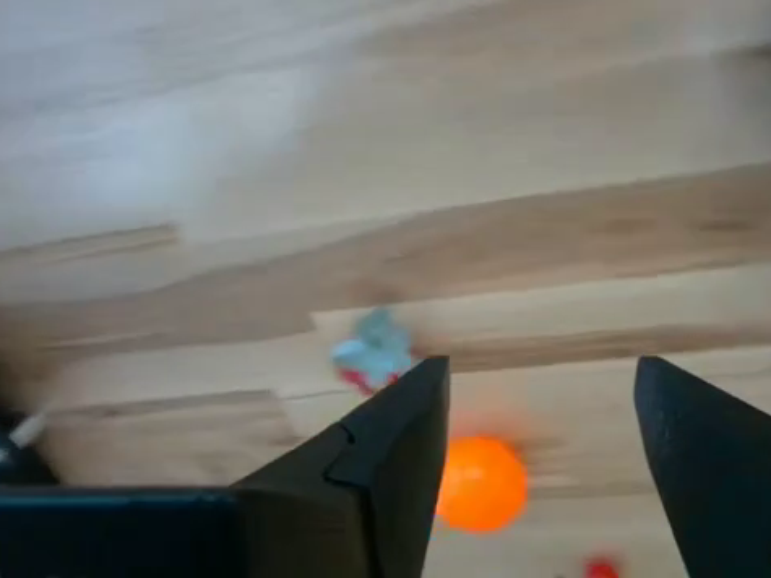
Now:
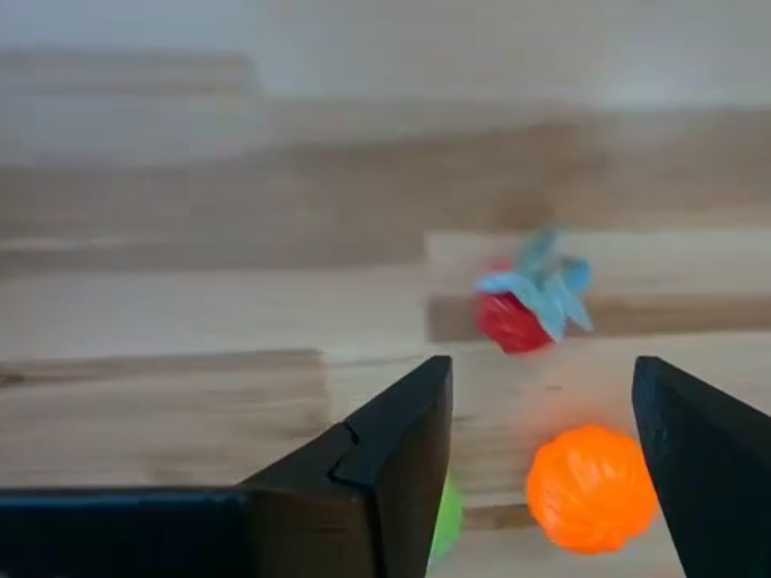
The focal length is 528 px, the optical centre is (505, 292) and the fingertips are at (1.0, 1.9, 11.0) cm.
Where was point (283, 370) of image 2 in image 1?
[255, 402]
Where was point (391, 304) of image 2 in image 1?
[301, 358]
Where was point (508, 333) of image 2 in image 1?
[353, 383]
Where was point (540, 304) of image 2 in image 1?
[374, 361]
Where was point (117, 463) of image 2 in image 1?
[181, 460]
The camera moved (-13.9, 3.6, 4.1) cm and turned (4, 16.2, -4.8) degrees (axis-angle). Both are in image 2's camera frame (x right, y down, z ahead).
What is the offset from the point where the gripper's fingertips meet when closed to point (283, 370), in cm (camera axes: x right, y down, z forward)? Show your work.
Match in image 1: (255, 402)
Lens distortion: small
With the camera's turn undone = (255, 402) rotated by (-4, -16.2, 4.8) degrees = (17, 436)
Parallax in x = 17 - 283 = -266 px
Pixels from centre = 17 - 505 = -488 px
Depth = (focal length × move right - pixels from centre × move ahead) / parallax = (528 × (-13.9) - (-488) × 4.1) / (-266) = (-7339.2 - (-2000.8)) / (-266) = -5338.4 / (-266) = 20.1 cm
Right of the camera = (x - centre x) × depth / focal length = (283 - 505) × 20.1 / 528 = -8.5 cm
Down from the camera = (y - centre y) × depth / focal length = (370 - 292) × 20.1 / 528 = 3.0 cm
Offset = (right, down, depth) - fingertips = (-8.5, 3.0, 20.1) - (1.0, 1.9, 11.0) = (-9.5, 1.1, 9.1) cm
Is that point where the fingertips would close? no
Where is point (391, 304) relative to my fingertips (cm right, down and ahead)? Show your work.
Match in image 1: (301, 358)
Lens distortion: small
With the camera's turn undone = (301, 358) rotated by (-4, -16.2, 4.8) degrees = (91, 383)
Parallax in x = 91 - 391 = -300 px
Pixels from centre = 91 - 505 = -414 px
Depth = (focal length × move right - pixels from centre × move ahead) / parallax = (528 × (-13.9) - (-414) × 4.1) / (-300) = (-7339.2 - (-1697.4)) / (-300) = -5641.8 / (-300) = 18.8 cm
Right of the camera = (x - centre x) × depth / focal length = (391 - 505) × 18.8 / 528 = -4.1 cm
Down from the camera = (y - centre y) × depth / focal length = (304 - 292) × 18.8 / 528 = 0.4 cm
Offset = (right, down, depth) - fingertips = (-4.1, 0.4, 18.8) - (1.0, 1.9, 11.0) = (-5.1, -1.5, 7.8) cm
Is that point where the fingertips would close? no
